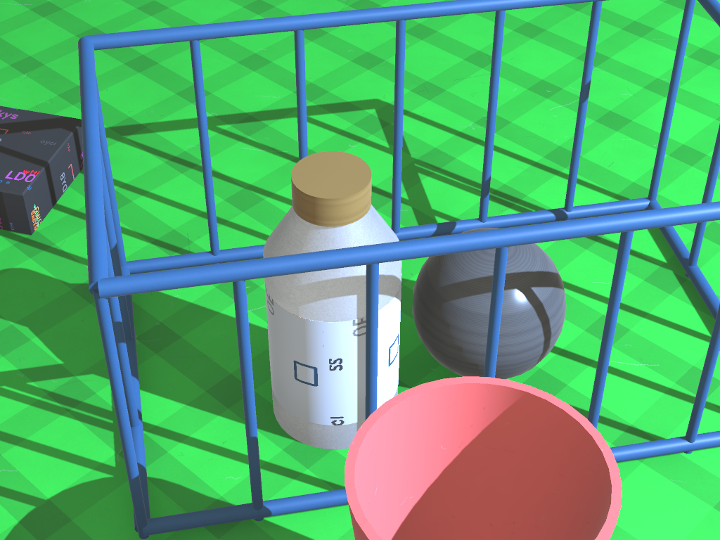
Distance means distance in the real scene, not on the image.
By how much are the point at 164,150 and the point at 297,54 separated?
0.549 ft

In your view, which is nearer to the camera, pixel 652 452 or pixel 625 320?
pixel 652 452

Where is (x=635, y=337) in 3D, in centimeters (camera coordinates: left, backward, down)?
(-12.8, -56.8, 3.1)

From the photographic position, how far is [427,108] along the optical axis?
0.713 metres

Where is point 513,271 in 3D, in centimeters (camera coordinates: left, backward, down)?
(-6.3, -50.6, 0.0)

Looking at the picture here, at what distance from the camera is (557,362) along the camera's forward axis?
0.555 meters

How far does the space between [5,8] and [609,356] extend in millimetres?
513

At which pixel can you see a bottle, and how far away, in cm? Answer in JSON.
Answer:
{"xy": [329, 305], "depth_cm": 46.2}

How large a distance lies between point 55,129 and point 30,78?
4.09 inches

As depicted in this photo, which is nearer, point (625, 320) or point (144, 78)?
point (625, 320)

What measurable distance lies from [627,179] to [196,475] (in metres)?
0.294

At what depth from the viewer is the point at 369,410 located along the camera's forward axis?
458 mm

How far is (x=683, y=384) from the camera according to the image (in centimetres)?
54.5

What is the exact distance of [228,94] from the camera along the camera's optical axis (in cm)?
72.4

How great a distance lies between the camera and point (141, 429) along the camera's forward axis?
51.6 cm

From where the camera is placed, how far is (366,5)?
0.806 meters

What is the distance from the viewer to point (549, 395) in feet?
1.279

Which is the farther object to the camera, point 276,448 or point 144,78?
point 144,78
